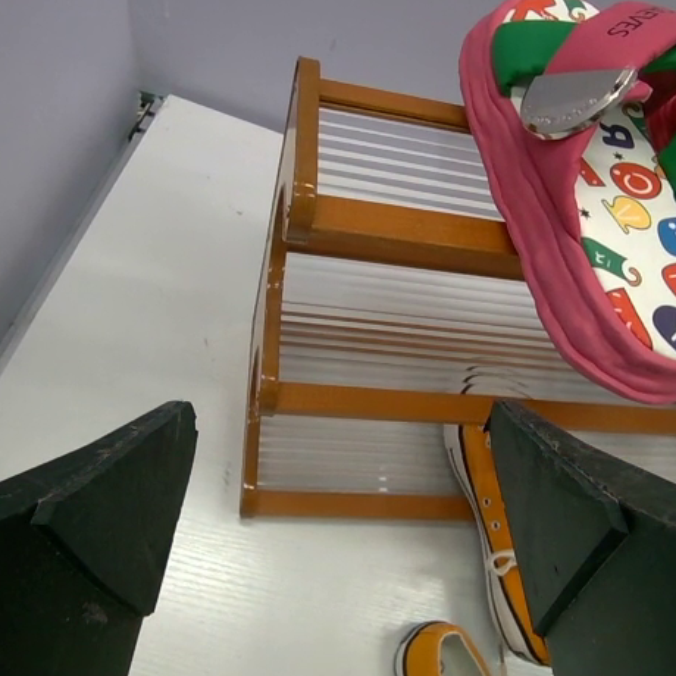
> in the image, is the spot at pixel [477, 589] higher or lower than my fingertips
lower
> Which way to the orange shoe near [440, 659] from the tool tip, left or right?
right
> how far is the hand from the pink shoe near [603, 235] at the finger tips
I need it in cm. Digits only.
16.8
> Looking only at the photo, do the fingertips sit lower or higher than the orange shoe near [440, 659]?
higher
